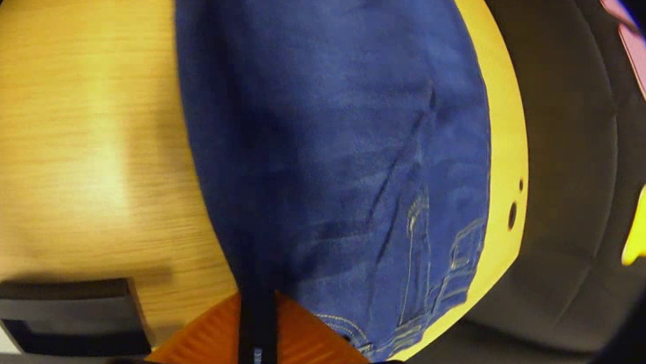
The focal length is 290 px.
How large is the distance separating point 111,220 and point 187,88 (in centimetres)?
7.8

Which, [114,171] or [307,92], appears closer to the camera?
[114,171]

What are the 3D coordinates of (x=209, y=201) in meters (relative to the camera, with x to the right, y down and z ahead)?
(-0.053, 0.011, 0.123)

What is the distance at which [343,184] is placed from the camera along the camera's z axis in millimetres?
162

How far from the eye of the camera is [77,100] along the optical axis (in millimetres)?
81

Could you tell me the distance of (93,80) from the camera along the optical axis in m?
0.084

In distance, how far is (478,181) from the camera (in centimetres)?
29.9

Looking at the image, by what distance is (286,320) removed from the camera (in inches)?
4.21

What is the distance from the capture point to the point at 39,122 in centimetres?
7.1

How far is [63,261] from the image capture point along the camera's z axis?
0.083 metres

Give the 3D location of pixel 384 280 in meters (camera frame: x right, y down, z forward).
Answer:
(0.048, 0.081, 0.193)

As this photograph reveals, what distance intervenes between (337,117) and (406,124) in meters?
0.064

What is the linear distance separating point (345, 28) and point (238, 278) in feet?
0.600

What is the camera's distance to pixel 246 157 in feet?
0.430

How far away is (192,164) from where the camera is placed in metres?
0.118

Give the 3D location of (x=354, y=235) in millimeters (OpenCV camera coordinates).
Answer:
(20, 37, 170)

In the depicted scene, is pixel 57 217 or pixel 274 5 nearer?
pixel 57 217

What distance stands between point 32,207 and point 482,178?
405 millimetres

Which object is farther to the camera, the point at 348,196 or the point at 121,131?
the point at 348,196

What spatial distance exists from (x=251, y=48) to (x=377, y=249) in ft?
0.522
